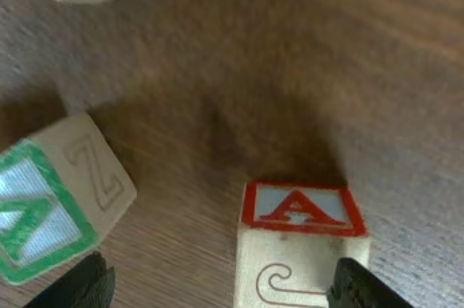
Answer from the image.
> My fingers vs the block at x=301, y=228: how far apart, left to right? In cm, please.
I'd say 1.9 cm to the right.
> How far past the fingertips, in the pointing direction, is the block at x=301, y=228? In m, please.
I'd say 0.008 m.
